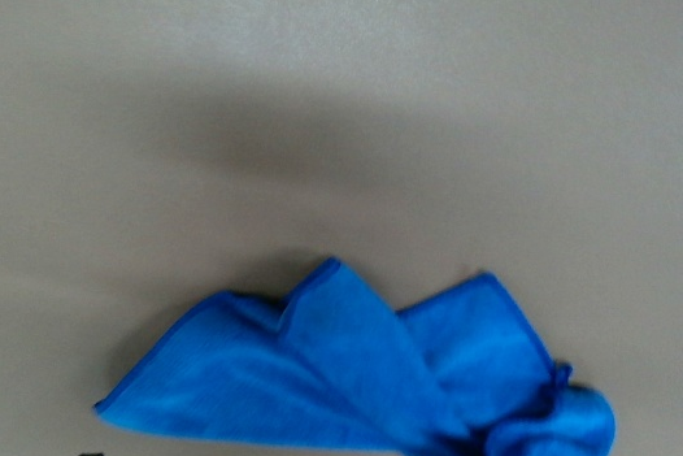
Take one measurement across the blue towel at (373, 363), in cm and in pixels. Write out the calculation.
Real span ≈ 27.3 cm
Edges: (174, 326), (610, 408)
Apparent span = √((610 − 174)² + (408 − 326)²) = 444 px
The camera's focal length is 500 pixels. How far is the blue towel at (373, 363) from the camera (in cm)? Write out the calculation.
Depth = focal length × real span ÷ apparent span = 500 × 27.3 ÷ 444 = 30.7 cm
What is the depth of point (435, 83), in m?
0.251
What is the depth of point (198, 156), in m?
0.265
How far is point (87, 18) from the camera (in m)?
0.238
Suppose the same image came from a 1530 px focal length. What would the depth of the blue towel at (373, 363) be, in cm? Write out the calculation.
Depth = focal length × real span ÷ apparent span = 1530 × 27.3 ÷ 444 = 94.1 cm
